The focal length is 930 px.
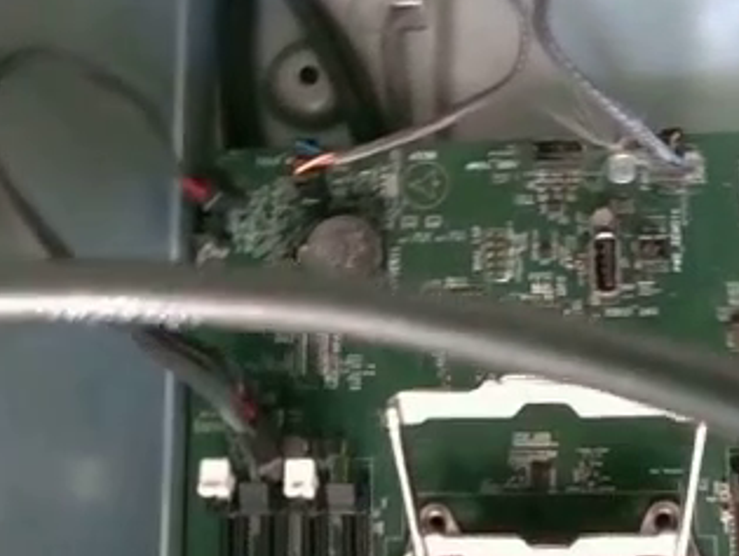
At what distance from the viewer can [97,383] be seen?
20.3 cm

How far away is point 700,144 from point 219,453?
0.144 metres

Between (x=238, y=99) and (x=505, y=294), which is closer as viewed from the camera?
(x=505, y=294)

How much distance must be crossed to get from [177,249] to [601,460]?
11.8 cm

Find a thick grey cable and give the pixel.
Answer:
(444, 322)

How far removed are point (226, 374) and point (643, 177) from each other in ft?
0.370

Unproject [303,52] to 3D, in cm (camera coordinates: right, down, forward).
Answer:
(-1.8, -6.3, 26.7)

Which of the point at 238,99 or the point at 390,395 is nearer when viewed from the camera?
the point at 390,395

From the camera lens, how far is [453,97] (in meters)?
0.259

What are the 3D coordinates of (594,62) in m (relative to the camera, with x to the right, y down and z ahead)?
(0.062, -0.059, 0.251)

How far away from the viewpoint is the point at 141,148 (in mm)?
227

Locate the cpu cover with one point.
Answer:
(552,402)

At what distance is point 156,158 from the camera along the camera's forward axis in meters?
0.234

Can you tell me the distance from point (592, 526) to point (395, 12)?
0.486 ft

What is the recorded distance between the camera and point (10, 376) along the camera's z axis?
171mm

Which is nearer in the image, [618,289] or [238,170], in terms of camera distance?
[618,289]

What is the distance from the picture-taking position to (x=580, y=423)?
0.729ft

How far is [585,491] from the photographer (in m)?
0.220

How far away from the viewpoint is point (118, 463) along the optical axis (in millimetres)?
210
